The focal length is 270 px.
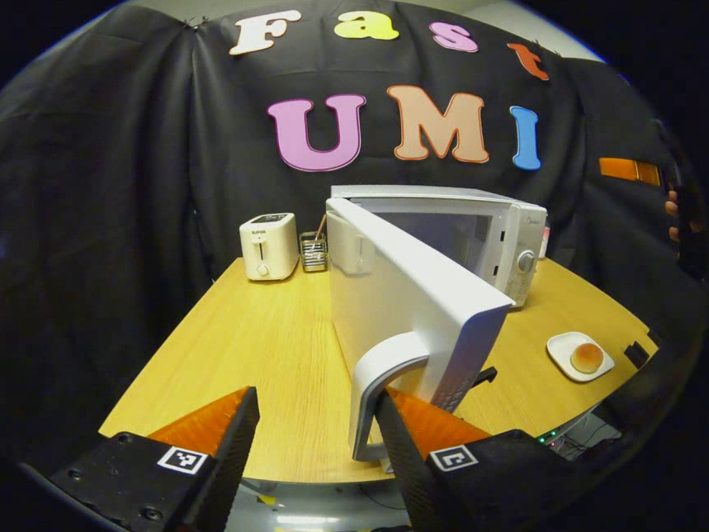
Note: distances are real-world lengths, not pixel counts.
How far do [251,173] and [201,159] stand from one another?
0.19 meters

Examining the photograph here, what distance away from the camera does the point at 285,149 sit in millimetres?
753

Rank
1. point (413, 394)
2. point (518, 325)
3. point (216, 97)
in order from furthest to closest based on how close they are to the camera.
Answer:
1. point (216, 97)
2. point (518, 325)
3. point (413, 394)

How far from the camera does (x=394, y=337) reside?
0.13 metres

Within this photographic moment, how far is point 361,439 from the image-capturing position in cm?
14.1

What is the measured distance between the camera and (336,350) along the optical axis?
0.39 m

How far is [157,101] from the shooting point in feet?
1.65

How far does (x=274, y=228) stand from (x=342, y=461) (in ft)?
1.81

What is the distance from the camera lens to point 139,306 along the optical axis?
20.49 inches

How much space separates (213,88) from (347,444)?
44.29 inches

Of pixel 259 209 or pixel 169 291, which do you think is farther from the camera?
pixel 259 209

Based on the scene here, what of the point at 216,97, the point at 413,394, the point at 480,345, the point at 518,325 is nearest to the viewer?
the point at 480,345

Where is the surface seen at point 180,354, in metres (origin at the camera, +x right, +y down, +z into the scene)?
(-0.280, 0.166, 0.340)

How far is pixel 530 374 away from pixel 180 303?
3.067 ft

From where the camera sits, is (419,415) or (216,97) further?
(216,97)

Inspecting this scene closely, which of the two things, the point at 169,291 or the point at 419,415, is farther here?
the point at 169,291

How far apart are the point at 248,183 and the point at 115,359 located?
0.73 meters

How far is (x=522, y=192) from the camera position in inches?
32.32

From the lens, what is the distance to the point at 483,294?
107 mm

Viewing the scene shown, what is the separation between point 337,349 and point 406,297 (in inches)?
11.31

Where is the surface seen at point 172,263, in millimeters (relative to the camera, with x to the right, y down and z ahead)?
(-565, -15, 686)

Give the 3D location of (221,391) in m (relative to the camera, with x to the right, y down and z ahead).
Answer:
(-0.171, 0.190, 0.280)

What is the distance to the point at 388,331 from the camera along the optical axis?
0.17m
